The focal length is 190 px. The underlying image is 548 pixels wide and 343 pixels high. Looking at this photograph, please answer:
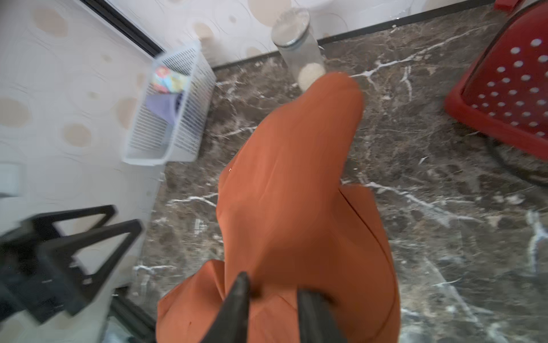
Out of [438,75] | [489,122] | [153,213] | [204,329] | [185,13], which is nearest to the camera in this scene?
[204,329]

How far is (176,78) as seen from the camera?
61.2cm

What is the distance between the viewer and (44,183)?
476mm

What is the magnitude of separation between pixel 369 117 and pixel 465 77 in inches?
5.34

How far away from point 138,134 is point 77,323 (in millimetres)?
536

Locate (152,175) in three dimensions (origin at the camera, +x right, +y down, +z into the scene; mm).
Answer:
(-415, 16, 666)

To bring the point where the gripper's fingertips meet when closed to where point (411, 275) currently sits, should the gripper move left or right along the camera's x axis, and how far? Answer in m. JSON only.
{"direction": "right", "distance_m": 0.205}

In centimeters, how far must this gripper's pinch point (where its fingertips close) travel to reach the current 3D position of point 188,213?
50.2

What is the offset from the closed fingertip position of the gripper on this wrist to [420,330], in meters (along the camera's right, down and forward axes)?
(0.204, 0.156, 0.171)

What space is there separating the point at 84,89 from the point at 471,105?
2.780 feet

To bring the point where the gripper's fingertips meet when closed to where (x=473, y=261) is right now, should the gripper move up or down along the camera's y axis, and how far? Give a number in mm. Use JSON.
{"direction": "down", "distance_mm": 63}

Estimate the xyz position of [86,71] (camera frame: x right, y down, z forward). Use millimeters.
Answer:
(-515, -257, 530)

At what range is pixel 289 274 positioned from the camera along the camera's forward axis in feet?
0.294

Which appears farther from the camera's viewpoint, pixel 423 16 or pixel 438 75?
pixel 423 16

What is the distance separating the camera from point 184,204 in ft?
1.811

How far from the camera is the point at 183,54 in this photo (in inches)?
23.68

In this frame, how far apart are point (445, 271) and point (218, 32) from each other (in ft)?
2.315

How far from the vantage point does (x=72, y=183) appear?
0.518 metres

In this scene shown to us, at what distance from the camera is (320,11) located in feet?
1.448

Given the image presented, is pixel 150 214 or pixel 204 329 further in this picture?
pixel 150 214

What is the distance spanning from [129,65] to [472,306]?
937mm

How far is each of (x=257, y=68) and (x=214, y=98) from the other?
16.4 centimetres

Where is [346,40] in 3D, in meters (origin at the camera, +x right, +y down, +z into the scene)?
(0.170, -0.278, 0.440)

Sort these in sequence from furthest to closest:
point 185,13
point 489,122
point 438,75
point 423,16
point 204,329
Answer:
point 185,13 → point 423,16 → point 438,75 → point 489,122 → point 204,329

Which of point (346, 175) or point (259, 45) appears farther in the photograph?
point (259, 45)

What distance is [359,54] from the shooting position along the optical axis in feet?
1.361

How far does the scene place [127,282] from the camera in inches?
23.08
